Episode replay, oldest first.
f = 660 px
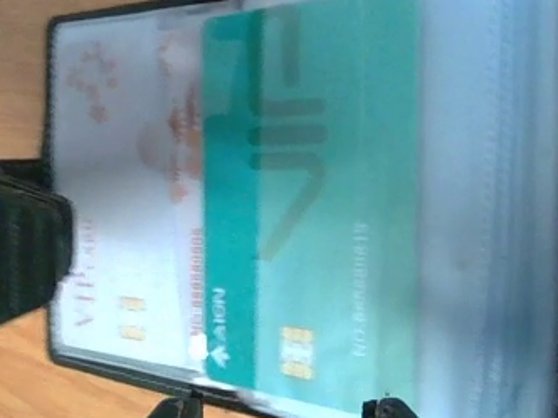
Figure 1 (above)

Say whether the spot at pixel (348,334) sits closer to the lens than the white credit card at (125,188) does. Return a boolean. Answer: True
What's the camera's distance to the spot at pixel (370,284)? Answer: The depth is 5.3 in.
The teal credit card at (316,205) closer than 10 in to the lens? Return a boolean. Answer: True
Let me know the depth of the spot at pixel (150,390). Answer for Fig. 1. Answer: The depth is 7.0 in.
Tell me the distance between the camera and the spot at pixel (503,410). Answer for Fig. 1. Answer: Approximately 4.8 in.
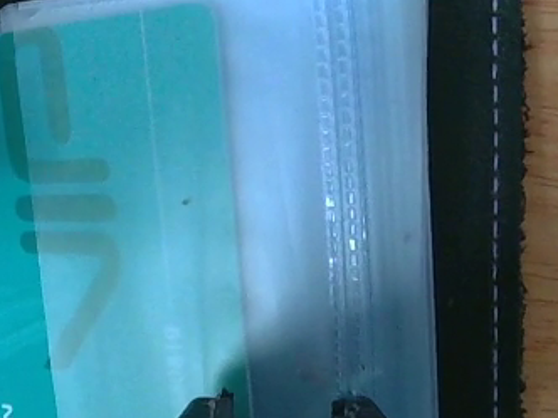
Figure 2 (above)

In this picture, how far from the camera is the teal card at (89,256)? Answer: Around 4.0 in.
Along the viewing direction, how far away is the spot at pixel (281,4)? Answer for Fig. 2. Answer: Its depth is about 3.4 in.
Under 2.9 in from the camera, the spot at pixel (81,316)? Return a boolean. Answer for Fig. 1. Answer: False
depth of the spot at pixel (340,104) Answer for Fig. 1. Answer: The depth is 5.3 in.
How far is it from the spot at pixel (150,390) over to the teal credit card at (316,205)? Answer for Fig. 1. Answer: Estimated: 3.0 in.
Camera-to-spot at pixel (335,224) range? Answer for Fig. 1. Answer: I'd estimate 5.4 in.
